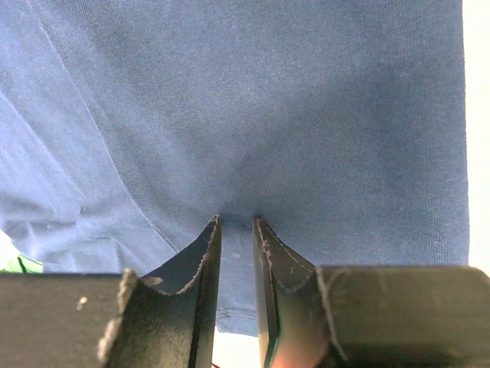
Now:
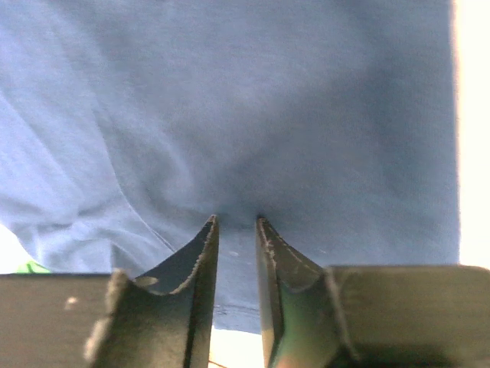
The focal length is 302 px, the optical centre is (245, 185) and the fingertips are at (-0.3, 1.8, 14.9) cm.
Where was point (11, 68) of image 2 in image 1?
[10, 65]
